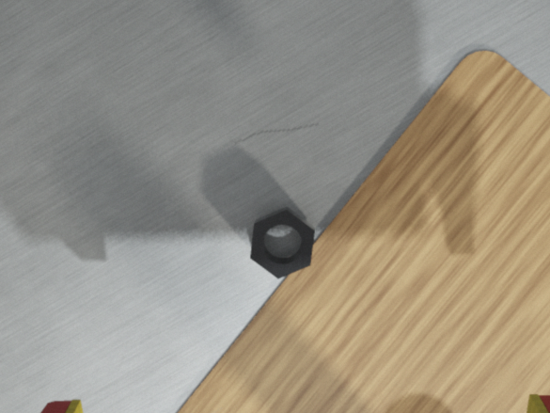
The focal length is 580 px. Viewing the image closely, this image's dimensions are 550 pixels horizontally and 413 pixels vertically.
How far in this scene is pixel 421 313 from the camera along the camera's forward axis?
0.19 m

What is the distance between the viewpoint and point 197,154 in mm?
191

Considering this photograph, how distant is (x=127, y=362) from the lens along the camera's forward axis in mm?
199

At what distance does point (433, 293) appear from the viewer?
19.2 centimetres

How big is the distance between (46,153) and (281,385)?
0.11 m

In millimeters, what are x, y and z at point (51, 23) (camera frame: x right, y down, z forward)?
(-72, -59, 188)

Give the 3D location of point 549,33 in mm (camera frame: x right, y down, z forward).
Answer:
(88, -56, 184)

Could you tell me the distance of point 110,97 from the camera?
0.19 m

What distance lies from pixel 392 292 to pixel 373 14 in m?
0.09

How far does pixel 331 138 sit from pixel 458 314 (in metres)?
0.07

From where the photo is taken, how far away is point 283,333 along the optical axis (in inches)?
7.68

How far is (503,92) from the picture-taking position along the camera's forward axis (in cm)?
18.5

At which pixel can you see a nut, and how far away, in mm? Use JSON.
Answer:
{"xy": [273, 261], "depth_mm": 184}

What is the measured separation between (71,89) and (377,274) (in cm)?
11.7

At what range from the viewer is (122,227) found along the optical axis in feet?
0.64
